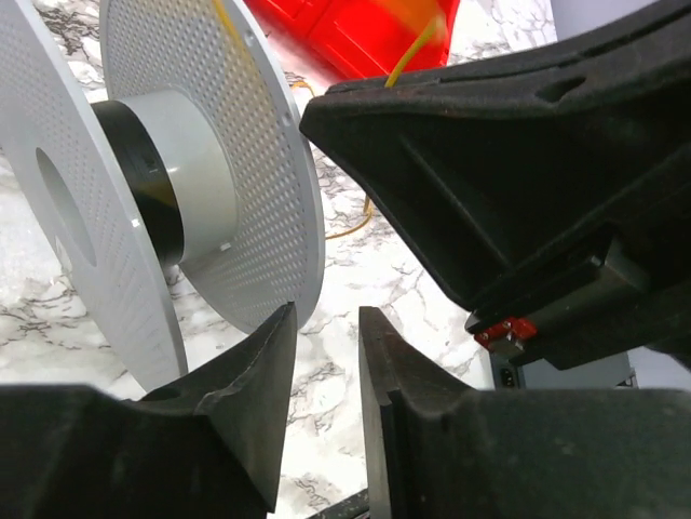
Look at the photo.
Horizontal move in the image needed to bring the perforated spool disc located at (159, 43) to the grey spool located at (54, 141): left.
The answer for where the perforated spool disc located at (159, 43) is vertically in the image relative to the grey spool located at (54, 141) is up.
